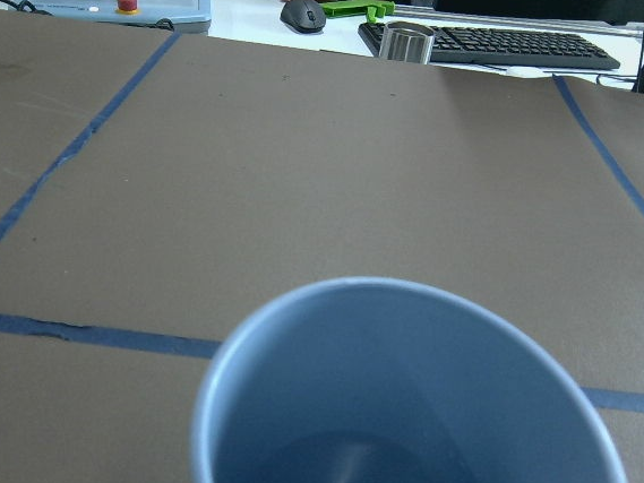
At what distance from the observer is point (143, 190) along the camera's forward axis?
0.323 metres

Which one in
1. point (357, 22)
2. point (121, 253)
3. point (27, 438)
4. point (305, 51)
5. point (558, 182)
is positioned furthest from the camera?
point (357, 22)

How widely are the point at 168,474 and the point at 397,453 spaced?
85 millimetres

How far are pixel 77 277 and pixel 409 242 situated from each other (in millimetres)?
184

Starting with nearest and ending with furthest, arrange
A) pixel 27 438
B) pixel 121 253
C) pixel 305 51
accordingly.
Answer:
pixel 27 438, pixel 121 253, pixel 305 51

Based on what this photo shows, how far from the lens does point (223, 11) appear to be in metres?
0.932

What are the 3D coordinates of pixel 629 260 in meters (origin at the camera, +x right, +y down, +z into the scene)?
(0.190, 0.012, 0.326)

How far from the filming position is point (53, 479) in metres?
0.184

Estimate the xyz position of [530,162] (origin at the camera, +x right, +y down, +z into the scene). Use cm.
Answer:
(16.2, -6.2, 41.1)

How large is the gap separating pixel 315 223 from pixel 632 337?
181mm

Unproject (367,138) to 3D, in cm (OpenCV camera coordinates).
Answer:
(3.5, -8.1, 41.1)

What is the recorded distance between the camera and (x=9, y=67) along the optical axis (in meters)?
0.438

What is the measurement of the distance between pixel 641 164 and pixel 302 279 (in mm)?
322

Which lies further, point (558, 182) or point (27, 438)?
point (558, 182)

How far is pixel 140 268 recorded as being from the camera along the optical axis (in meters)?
0.271

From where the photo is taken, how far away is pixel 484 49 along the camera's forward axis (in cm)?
87.6

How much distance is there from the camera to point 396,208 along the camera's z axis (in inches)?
13.46

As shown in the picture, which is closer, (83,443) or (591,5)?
(83,443)

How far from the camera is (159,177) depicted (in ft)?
1.107

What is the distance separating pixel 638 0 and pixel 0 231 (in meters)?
0.724

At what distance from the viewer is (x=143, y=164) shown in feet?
1.135

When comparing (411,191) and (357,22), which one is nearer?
(411,191)

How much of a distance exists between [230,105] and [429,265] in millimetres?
226
